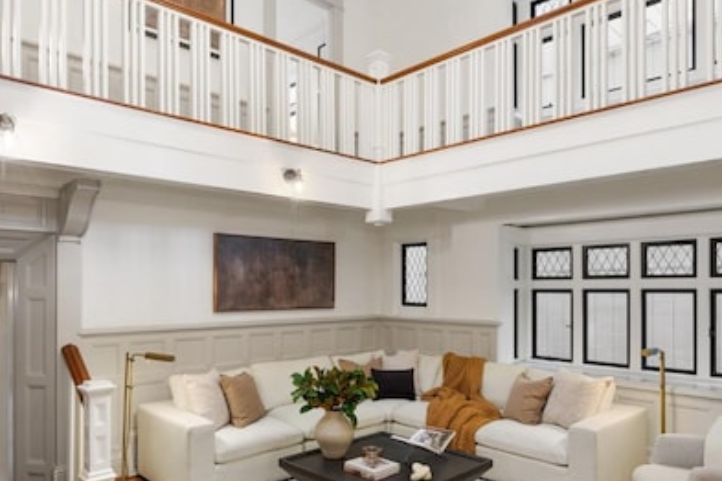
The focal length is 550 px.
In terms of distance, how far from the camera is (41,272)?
4351 mm

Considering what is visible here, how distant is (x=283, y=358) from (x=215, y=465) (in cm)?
184

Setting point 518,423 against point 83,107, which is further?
point 518,423

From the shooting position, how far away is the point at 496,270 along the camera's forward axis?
18.6 ft

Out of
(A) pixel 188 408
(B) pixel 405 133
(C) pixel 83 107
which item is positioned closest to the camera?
(C) pixel 83 107

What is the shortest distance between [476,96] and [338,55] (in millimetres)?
2846

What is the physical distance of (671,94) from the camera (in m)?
3.59

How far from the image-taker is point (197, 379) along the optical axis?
444cm

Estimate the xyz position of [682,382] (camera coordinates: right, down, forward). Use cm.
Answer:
(272, 121, 458)

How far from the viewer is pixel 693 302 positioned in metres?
4.72

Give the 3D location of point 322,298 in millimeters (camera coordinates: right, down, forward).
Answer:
(-433, 664, 6147)

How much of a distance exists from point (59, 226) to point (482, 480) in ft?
12.8

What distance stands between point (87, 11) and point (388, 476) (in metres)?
3.57

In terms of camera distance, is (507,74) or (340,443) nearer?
(340,443)

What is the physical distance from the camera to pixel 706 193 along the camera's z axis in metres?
4.43

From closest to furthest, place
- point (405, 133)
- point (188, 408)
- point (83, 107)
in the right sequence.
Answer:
1. point (83, 107)
2. point (188, 408)
3. point (405, 133)

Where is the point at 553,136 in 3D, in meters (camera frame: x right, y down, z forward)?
(1.41, -0.74, 4.13)

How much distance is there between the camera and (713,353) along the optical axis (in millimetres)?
4578

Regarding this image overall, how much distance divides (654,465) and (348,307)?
12.3ft

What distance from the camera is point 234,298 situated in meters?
5.38

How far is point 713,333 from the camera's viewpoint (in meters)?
4.59

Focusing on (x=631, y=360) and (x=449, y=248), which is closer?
(x=631, y=360)

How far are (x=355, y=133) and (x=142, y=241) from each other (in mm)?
2330
